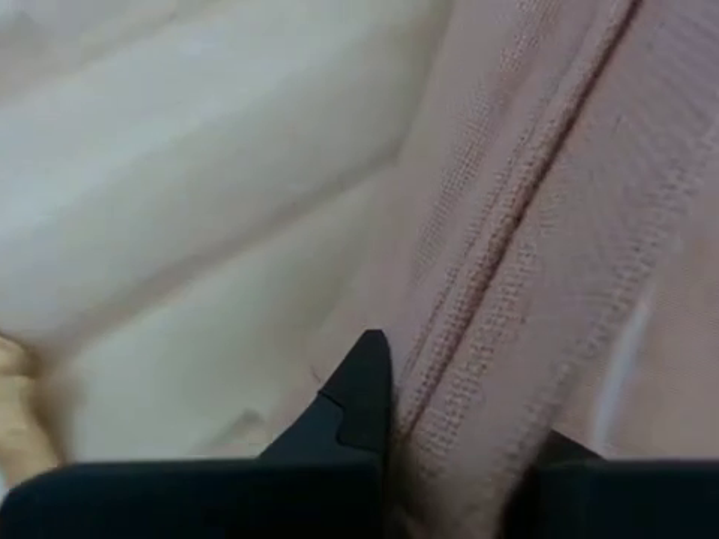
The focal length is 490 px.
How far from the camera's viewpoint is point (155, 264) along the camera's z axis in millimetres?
152

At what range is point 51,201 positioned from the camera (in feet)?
0.488

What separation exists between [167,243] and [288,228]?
0.127 feet

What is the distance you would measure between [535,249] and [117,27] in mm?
149

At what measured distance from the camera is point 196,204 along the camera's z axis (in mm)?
153

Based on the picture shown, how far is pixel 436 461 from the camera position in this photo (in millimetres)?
70

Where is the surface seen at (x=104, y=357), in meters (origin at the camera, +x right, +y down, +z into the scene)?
(-0.081, 0.028, 0.151)

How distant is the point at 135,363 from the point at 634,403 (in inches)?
6.70

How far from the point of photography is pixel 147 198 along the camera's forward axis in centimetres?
15.1

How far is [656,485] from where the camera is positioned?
35 mm

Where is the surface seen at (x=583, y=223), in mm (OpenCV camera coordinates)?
(30, -6, 66)

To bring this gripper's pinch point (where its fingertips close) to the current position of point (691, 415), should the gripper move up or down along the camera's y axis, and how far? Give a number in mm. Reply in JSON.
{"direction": "down", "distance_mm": 33}

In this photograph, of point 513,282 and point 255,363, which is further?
point 255,363

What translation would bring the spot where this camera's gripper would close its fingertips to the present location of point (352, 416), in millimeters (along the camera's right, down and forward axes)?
(-9, 2, -42)

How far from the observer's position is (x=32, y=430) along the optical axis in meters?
0.144

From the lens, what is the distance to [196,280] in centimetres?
15.3

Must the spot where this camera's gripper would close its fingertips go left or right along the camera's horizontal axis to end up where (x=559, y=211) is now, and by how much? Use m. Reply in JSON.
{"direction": "right", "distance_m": 0.020}

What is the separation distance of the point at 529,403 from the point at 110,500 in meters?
0.050

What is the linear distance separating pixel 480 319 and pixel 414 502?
0.029 m

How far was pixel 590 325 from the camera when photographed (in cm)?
6.3

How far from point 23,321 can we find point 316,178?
0.337ft

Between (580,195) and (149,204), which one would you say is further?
(149,204)

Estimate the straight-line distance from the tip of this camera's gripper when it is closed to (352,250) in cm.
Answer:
5.5

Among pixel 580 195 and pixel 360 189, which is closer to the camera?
pixel 580 195

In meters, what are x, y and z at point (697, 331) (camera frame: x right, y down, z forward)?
(0.124, 0.023, 0.179)
